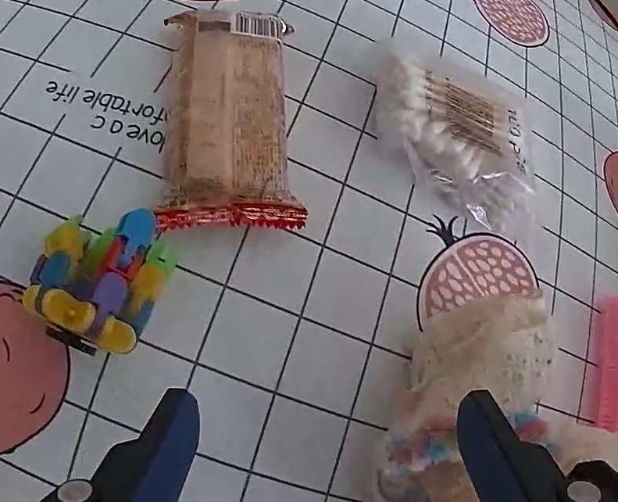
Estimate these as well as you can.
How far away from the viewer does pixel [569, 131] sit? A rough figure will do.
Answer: Roughly 26 centimetres
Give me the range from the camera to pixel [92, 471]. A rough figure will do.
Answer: Roughly 14 centimetres
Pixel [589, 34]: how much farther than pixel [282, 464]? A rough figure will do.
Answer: Roughly 16 centimetres
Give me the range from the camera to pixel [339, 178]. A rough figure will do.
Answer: Roughly 20 centimetres
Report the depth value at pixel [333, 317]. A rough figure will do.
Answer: Roughly 18 centimetres
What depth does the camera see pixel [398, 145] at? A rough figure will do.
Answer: Roughly 19 centimetres
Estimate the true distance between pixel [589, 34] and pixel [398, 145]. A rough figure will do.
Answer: Roughly 27 centimetres
